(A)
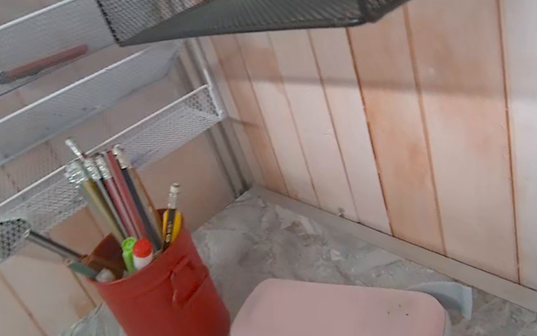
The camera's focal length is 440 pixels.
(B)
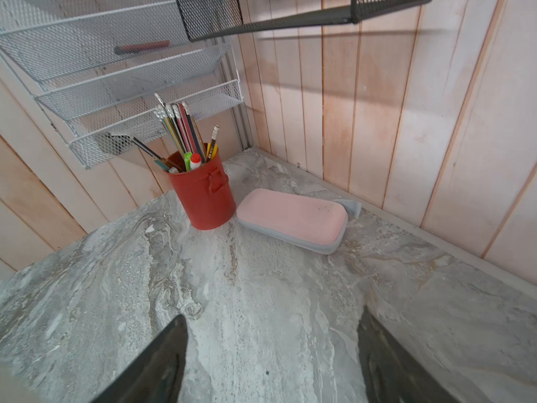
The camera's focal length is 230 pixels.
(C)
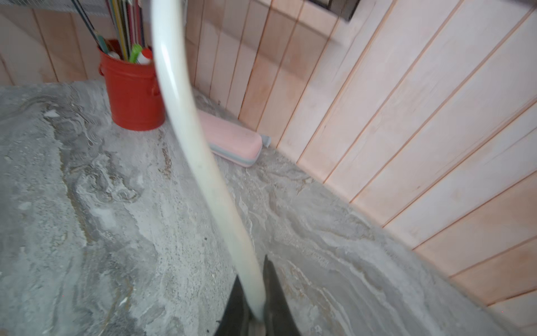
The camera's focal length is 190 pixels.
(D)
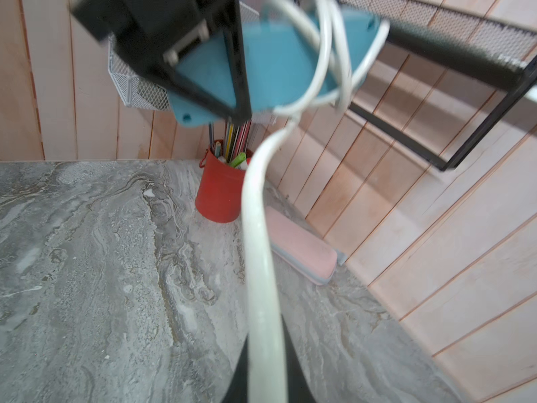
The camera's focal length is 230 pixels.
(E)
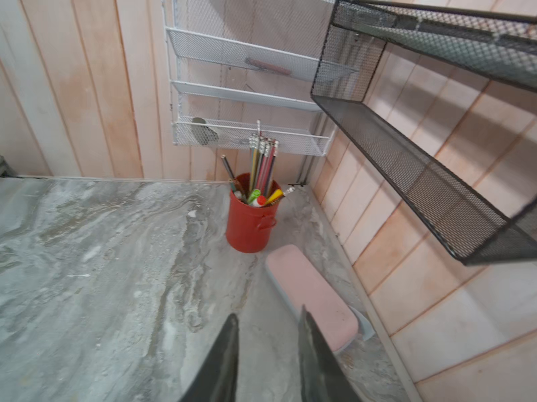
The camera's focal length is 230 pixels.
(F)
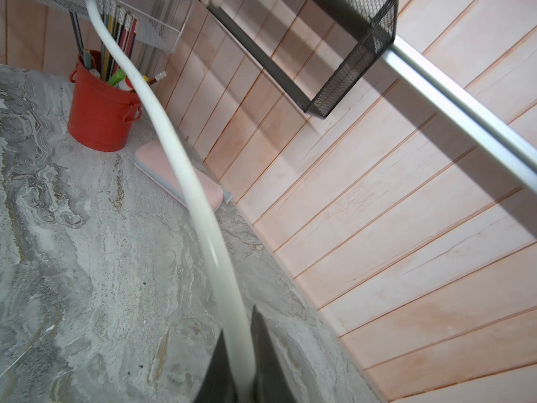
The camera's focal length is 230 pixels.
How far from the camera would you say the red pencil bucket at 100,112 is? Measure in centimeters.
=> 31.7
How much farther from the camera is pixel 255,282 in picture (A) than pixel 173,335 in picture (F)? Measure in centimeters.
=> 20.4
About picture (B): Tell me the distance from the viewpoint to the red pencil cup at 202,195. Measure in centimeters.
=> 37.2
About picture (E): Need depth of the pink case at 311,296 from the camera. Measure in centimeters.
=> 36.0
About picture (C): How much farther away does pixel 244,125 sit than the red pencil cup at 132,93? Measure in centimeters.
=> 18.5
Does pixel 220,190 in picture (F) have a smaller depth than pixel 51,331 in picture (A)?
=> Yes
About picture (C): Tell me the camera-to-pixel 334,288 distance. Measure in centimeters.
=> 25.7
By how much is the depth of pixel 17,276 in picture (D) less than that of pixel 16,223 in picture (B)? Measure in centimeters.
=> 21.1
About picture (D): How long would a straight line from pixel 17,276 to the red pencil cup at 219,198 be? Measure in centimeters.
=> 25.3
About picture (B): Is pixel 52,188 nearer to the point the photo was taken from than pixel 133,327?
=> No
